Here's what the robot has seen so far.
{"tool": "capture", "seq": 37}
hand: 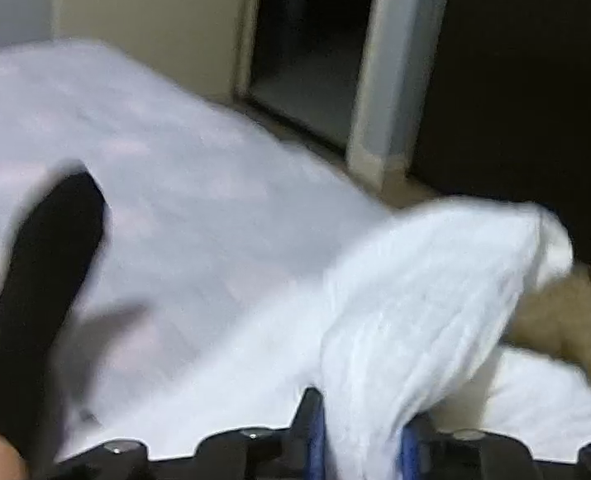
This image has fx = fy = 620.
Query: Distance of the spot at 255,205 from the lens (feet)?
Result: About 2.3 feet.
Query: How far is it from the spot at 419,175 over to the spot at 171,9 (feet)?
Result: About 3.4 feet.
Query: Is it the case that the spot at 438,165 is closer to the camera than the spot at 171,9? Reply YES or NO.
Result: YES.
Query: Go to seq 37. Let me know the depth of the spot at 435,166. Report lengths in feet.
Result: About 5.9 feet.
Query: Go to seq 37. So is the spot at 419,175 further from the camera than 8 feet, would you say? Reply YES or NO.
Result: NO.
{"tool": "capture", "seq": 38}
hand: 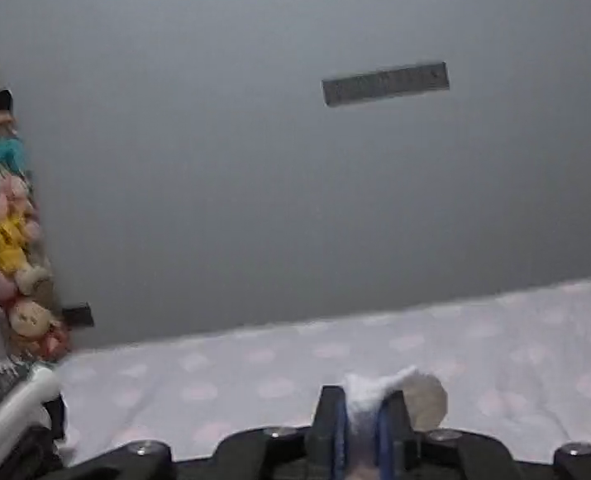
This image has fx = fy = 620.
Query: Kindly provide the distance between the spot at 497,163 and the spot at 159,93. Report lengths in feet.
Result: About 3.9 feet.
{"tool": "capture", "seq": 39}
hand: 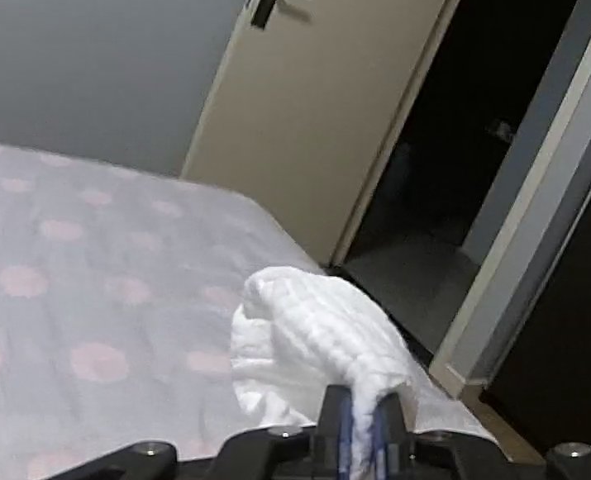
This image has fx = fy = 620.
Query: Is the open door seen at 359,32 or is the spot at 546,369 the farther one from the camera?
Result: The open door seen at 359,32.
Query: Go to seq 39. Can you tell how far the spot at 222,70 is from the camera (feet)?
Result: About 6.3 feet.
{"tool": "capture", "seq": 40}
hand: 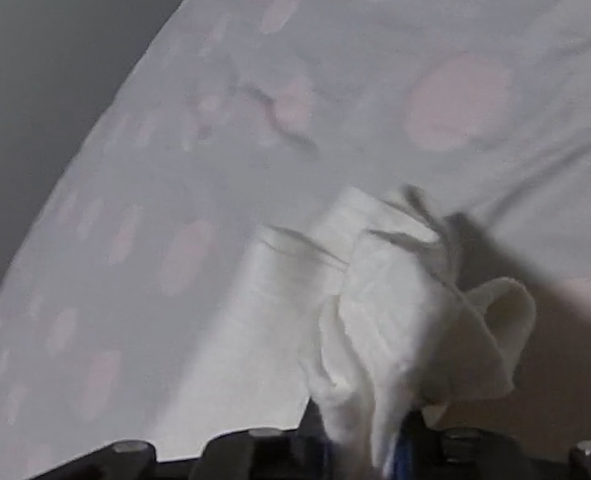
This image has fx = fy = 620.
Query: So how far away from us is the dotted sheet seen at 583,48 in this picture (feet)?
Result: About 0.9 feet.
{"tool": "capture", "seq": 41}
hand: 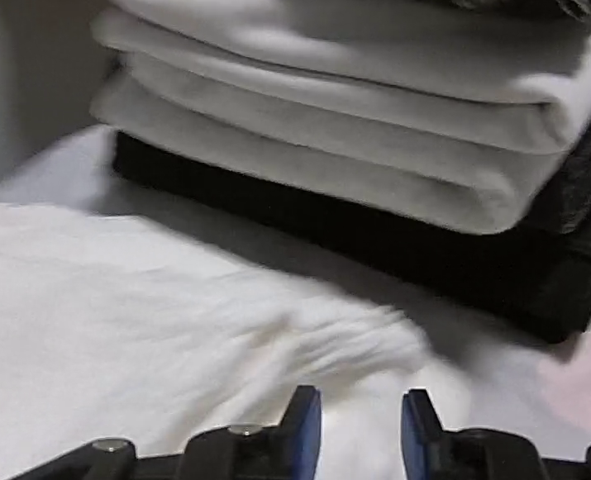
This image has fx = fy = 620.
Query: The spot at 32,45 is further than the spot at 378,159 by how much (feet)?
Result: About 2.9 feet.
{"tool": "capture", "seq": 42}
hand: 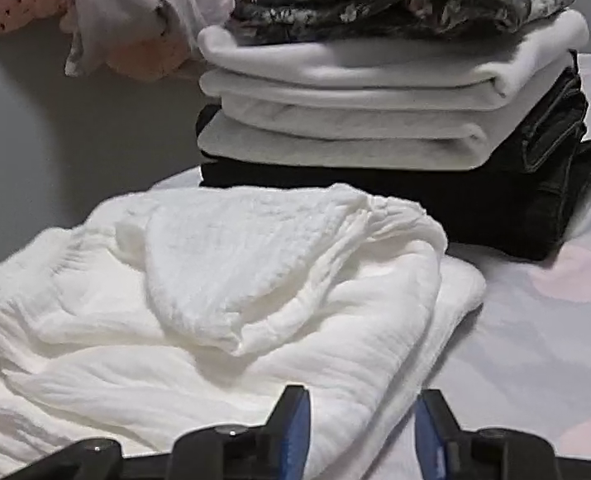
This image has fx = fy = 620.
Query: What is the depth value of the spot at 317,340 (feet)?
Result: About 0.9 feet.
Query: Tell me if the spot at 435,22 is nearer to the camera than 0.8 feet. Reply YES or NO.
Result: NO.
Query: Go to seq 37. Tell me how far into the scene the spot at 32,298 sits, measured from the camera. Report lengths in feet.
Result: About 1.3 feet.
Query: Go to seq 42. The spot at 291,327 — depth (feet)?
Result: About 0.9 feet.
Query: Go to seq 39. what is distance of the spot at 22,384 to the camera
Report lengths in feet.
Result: About 1.9 feet.
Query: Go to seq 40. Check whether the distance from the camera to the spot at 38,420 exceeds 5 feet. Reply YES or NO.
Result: NO.
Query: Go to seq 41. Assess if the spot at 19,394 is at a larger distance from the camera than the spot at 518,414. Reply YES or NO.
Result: NO.
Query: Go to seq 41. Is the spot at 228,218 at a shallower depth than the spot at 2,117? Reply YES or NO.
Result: YES.
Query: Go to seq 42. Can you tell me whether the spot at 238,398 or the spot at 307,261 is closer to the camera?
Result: The spot at 238,398.
